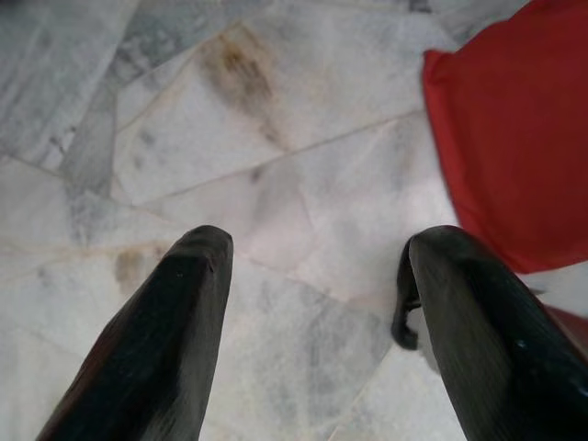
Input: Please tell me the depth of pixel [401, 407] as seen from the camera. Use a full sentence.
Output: Pixel [401, 407] has a depth from the camera of 62.4 cm.
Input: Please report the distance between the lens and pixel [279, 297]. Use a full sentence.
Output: Pixel [279, 297] is at a depth of 65.6 cm.
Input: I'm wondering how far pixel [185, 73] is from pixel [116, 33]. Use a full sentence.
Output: The actual distance between pixel [116, 33] and pixel [185, 73] is close to 17.1 cm.
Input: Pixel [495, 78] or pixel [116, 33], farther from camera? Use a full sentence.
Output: Of the pair pixel [495, 78] and pixel [116, 33], the one farther out is pixel [116, 33].
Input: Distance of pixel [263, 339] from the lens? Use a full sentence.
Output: From the viewpoint of this photo, pixel [263, 339] is 66.1 cm away.
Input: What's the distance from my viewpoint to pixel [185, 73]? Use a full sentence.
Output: Pixel [185, 73] lies at roughly 68.9 cm from the camera.
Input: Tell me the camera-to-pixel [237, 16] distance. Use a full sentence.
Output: The range from the camera to pixel [237, 16] is 67.2 cm.
